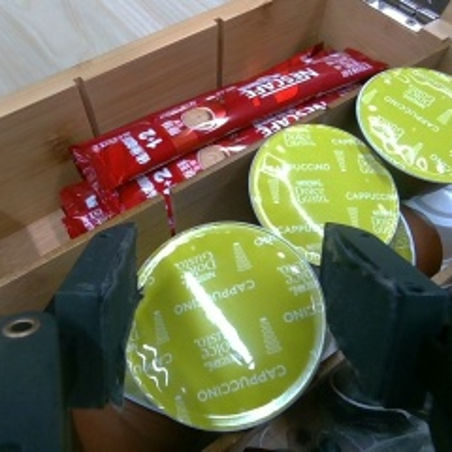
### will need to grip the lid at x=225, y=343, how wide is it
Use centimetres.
approx. 4 cm

